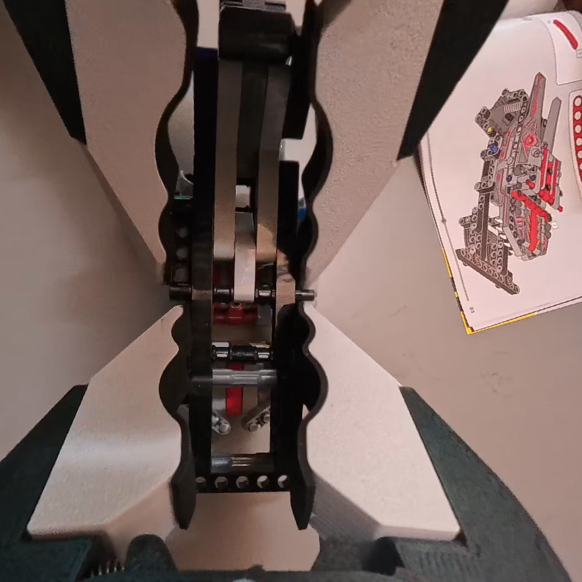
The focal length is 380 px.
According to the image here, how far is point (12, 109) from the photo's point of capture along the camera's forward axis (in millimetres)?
203

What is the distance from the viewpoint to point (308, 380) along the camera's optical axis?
0.338ft

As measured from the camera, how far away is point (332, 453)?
73 millimetres

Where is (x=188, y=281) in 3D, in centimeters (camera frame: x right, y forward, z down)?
(-4.1, 14.3, -0.2)

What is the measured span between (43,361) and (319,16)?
18.8 cm

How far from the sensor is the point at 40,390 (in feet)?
0.578

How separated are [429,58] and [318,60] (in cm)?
2.5

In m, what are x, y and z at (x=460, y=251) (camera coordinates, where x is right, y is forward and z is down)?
(0.102, 0.257, -0.021)

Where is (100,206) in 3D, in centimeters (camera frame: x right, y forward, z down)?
(-10.8, 20.5, -4.5)

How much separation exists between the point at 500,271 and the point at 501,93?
0.110 meters

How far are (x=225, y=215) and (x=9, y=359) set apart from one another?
0.142 meters

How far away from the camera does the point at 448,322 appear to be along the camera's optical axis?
24.6cm

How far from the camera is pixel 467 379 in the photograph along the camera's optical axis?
0.791ft

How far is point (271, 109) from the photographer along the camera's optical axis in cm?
13.8

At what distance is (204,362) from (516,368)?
0.687 feet

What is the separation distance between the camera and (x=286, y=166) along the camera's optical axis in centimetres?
15.2

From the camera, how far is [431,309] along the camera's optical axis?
9.62 inches
